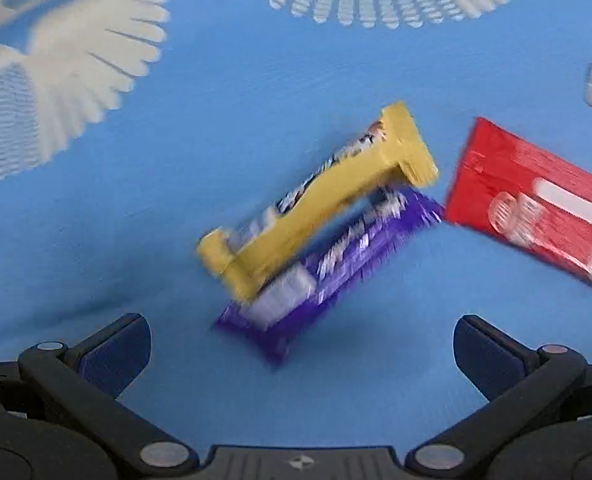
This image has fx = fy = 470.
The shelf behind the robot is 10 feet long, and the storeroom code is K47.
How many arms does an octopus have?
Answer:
An octopus has eight arms.
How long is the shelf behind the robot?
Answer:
The shelf behind the robot is 10 feet long.
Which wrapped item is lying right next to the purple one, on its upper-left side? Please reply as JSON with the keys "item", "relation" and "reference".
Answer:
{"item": "yellow wrapped bar", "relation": "next to", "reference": "purple wrapped bar"}
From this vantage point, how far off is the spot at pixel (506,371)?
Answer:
roughly 106 millimeters
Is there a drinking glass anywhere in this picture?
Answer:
No, there isn't.
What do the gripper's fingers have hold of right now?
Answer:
The gripper isn't holding anything; its fingers are open and apart.
